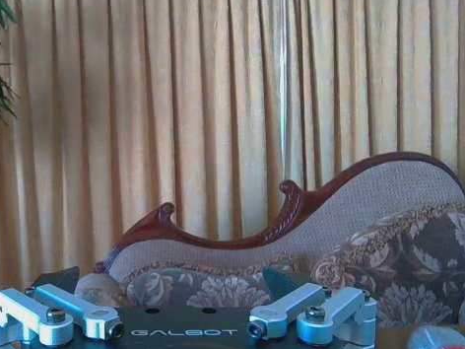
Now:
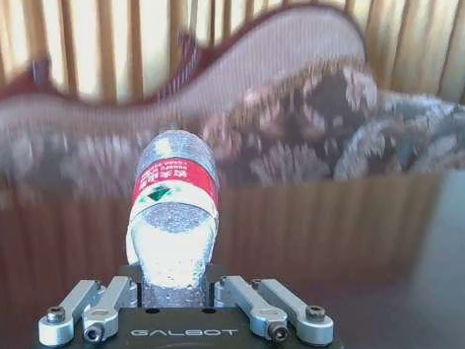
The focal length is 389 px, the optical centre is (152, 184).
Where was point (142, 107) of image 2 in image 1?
[252, 246]
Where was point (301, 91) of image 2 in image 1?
[409, 234]
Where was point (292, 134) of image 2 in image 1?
[405, 276]
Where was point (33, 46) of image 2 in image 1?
[149, 195]
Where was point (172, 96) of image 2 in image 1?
[279, 237]
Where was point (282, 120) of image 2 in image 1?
[393, 262]
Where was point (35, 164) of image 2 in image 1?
[166, 299]
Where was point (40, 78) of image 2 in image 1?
[164, 223]
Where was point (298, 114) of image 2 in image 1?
[409, 257]
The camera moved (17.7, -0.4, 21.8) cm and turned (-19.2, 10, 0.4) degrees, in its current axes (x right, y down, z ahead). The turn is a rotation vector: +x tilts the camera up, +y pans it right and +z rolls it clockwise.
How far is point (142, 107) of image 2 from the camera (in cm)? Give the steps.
Match in image 1: (252, 246)
Lens distortion: small
Corrected for the turn = (252, 246) rotated by (19.2, -10, -0.4) degrees = (182, 114)
Shift in x = 182 − 142 = 40 px
Pixels from centre = 182 − 152 = 30 px
Depth = (focal length × move right − pixels from centre × move ahead) ÷ shift = (389 × 17.7 − 30 × 21.8) ÷ 40 = (6885.3 − 654) ÷ 40 = 6231.3 ÷ 40 = 155.8 cm
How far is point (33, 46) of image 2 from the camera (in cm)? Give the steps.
Match in image 1: (149, 195)
Lens distortion: small
Corrected for the turn = (149, 195) rotated by (19.2, -10, -0.4) degrees = (77, 60)
Shift in x = 77 − 33 = 44 px
Pixels from centre = 77 − 152 = -75 px
Depth = (focal length × move right − pixels from centre × move ahead) ÷ shift = (389 × 17.7 − (-75) × 21.8) ÷ 44 = (6885.3 − (-1635)) ÷ 44 = 8520.3 ÷ 44 = 193.6 cm
